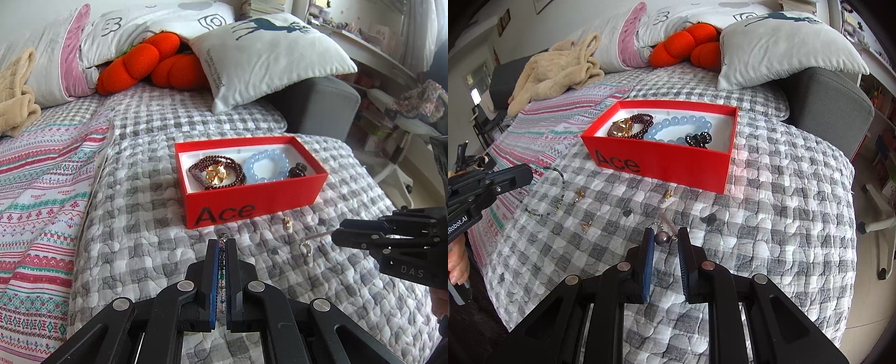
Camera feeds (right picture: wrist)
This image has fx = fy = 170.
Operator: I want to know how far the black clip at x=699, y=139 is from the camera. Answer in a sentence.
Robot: Seen from the camera, the black clip at x=699, y=139 lies at a depth of 15.6 centimetres.
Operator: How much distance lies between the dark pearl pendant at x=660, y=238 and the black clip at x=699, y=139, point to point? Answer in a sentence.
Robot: Measured in 3D, the distance from the dark pearl pendant at x=660, y=238 to the black clip at x=699, y=139 is 9.6 centimetres.
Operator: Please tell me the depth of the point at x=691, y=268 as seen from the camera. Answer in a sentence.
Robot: The point at x=691, y=268 is at a depth of 7.6 centimetres.
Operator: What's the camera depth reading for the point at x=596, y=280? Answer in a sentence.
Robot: The estimated depth of the point at x=596, y=280 from the camera is 6.9 centimetres.
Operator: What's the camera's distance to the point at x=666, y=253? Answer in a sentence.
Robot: From where the picture was taken, the point at x=666, y=253 is about 14.9 centimetres away.
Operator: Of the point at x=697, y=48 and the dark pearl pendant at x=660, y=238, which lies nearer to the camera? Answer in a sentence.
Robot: Of the point at x=697, y=48 and the dark pearl pendant at x=660, y=238, nearest the camera position is the dark pearl pendant at x=660, y=238.
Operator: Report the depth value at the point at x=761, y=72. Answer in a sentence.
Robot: Relative to the camera, the point at x=761, y=72 sits at a depth of 27.2 centimetres.
